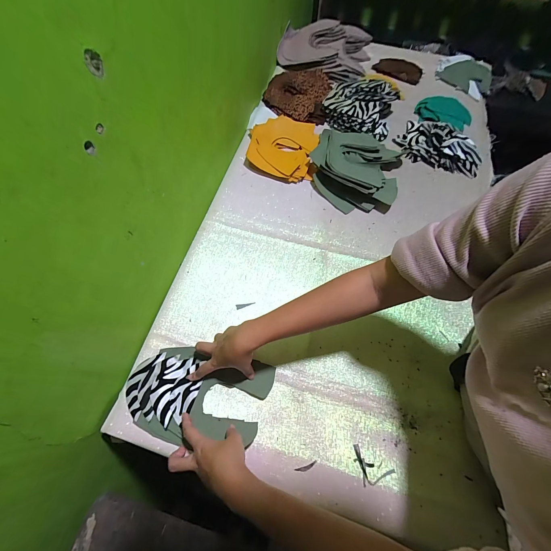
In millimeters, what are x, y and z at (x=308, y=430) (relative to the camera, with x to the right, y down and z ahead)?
(52, 247, 432)

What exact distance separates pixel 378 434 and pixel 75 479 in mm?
474

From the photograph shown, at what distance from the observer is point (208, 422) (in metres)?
0.43

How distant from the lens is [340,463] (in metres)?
0.41

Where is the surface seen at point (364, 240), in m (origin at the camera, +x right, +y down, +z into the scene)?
(0.190, -0.075, 0.576)

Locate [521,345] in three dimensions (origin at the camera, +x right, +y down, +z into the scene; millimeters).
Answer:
(210, 60, 231)

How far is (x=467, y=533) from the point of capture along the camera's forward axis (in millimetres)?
374

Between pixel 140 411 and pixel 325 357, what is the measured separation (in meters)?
0.32

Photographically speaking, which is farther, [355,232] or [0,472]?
[355,232]

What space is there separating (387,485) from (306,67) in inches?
36.87

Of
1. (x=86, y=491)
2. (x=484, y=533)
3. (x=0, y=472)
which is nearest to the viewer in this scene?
(x=0, y=472)

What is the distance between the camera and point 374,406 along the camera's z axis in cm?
45.1

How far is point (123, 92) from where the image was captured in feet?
1.02

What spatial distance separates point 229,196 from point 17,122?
0.40 m

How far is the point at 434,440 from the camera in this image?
16.85 inches

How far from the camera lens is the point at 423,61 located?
0.79 meters

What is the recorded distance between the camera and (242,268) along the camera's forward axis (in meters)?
0.55

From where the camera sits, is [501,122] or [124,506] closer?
[124,506]

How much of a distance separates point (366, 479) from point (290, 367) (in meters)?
0.19

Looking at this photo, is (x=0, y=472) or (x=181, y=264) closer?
(x=0, y=472)

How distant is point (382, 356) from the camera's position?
48.3cm

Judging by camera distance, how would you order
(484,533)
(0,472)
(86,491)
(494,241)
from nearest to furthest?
1. (494,241)
2. (0,472)
3. (484,533)
4. (86,491)

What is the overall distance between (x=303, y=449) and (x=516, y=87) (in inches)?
51.25
